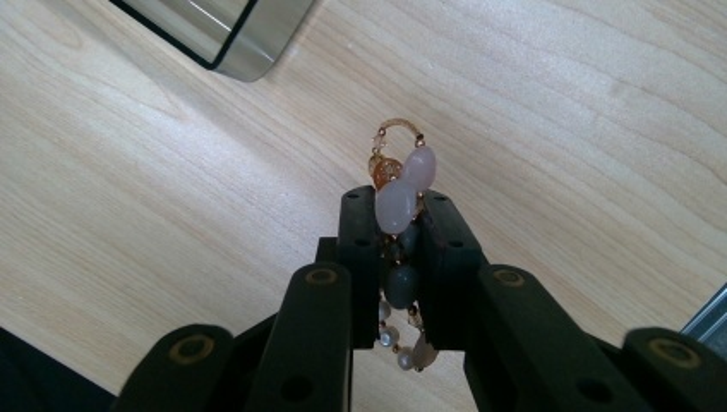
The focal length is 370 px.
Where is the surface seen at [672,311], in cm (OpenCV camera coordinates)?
(13.5, 4.6, 16.1)

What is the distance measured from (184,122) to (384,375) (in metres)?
0.14

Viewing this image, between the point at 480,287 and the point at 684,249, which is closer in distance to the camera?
the point at 480,287

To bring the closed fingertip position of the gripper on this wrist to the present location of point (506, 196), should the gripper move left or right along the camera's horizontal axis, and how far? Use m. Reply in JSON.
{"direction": "right", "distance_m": 0.051}

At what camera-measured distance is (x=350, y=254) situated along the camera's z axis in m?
0.08

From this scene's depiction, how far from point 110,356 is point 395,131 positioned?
16.9cm

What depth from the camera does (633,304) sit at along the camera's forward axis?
16.1cm

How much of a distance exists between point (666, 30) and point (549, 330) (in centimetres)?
14.9

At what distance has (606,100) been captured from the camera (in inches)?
5.79

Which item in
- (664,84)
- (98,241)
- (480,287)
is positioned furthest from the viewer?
(98,241)

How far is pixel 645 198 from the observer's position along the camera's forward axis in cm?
15.3

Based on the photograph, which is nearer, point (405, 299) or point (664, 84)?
point (405, 299)

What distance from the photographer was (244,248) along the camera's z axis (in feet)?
0.54

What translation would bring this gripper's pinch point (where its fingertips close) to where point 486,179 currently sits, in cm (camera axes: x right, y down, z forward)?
(4.2, -1.7, 4.2)

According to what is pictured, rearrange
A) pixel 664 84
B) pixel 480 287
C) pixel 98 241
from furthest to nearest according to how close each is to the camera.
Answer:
pixel 98 241 > pixel 664 84 > pixel 480 287

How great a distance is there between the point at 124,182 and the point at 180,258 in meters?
0.04

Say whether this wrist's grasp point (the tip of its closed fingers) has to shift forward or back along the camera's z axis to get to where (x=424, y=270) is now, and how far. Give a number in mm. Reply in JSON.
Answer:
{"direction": "back", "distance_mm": 25}

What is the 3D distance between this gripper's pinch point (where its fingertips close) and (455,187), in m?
0.05

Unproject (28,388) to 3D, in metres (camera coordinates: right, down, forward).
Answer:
(-0.208, 0.114, 0.231)

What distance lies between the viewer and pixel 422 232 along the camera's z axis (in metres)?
0.09

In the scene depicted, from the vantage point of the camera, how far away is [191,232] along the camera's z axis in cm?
16.3

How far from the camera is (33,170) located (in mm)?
161

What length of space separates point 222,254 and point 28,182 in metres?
0.09

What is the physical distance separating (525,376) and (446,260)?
0.03 m

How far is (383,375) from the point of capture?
0.17m

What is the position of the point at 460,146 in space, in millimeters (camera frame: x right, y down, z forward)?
(40, -24, 152)

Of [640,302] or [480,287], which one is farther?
[640,302]
